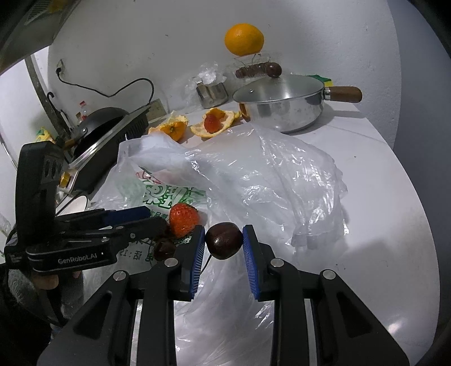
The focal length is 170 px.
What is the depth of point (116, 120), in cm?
52.0
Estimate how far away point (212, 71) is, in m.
0.403
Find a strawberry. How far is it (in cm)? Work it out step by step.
Position in the image: (183, 216)
Endpoints: (169, 227), (196, 209)
Apparent size = sqrt((196 - 169)^2 + (227 - 209)^2) = 32 px
True size: about 3.5 cm
Depth = focal length * true size / apparent size = 170 * 3.5 / 32 = 18.6 cm
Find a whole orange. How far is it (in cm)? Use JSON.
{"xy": [243, 40], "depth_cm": 28.4}
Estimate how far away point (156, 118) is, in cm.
64.7
